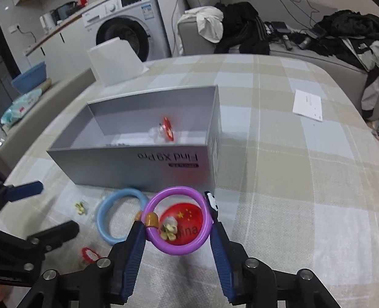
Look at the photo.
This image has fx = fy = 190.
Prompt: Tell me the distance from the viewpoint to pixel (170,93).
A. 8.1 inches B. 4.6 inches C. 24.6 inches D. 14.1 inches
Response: A

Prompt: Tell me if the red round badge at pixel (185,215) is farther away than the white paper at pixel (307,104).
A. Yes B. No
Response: B

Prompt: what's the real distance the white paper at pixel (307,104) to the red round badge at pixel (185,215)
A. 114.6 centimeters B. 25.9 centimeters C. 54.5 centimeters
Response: B

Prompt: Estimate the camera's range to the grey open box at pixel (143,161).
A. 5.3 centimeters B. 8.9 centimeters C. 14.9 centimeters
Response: C

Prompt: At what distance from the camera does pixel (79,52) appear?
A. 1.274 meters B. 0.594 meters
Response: A

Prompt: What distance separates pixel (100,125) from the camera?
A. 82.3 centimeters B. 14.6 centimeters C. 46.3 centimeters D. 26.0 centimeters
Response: D

